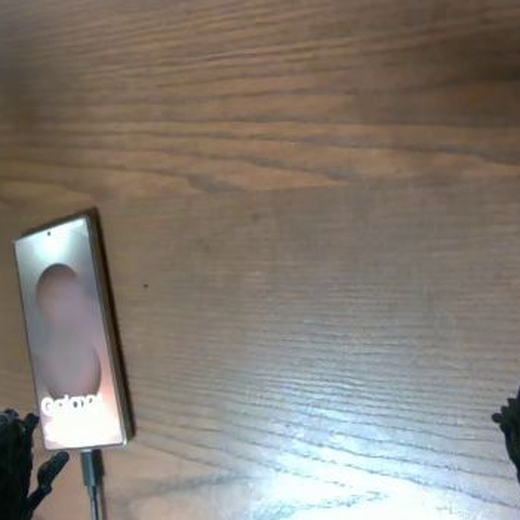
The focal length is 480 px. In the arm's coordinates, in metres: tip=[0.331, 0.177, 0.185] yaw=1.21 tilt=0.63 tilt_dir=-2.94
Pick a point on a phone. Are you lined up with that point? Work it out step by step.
Phone: at (60, 258)
Where the gripper would land if it went straight down: (376, 355)
Gap right in the image ≈ -0.220 m
Gap up in the image ≈ 0.062 m
Image right, in the arm's axes = (cos(yaw), sin(yaw)) = (cos(1.21), sin(1.21)) = (0.353, 0.936)
Image up, in the arm's axes = (-sin(yaw), cos(yaw)) = (-0.936, 0.353)
Move = gap right × image right + gap up × image up = -0.220 × (0.353, 0.936) + 0.062 × (-0.936, 0.353) = (-0.136, -0.184) m
New position = tip + move = (0.331, 0.177) + (-0.136, -0.184) = (0.195, -0.007) m
Length of the move = √((-0.136)² + (-0.184)²) = 0.229 m
Lined up (within 0.02 m)? 0.229 ≥ 0.02, so no
